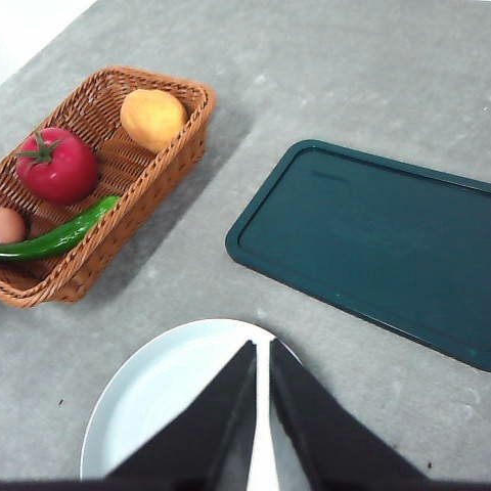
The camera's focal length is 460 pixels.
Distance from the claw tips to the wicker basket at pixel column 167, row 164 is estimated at 36.0 centimetres.
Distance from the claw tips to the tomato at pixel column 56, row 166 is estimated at 43.9 centimetres.
